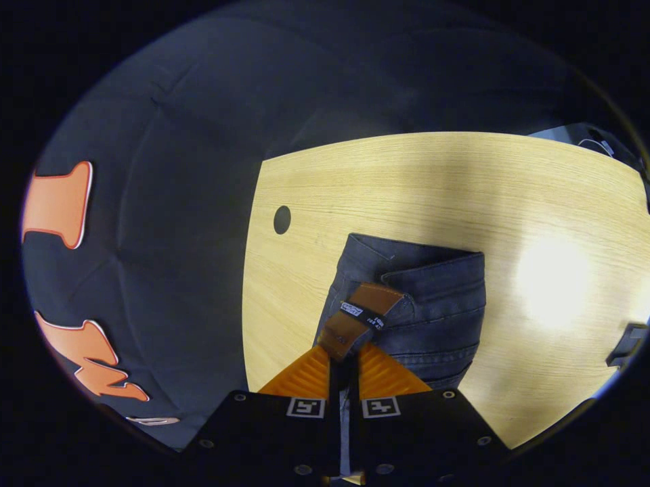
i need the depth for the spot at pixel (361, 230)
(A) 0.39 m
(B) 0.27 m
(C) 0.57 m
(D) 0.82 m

(B)

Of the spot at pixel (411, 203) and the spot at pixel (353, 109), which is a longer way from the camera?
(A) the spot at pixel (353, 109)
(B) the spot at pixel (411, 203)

(A)

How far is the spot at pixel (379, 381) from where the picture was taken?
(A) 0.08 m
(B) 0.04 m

(A)

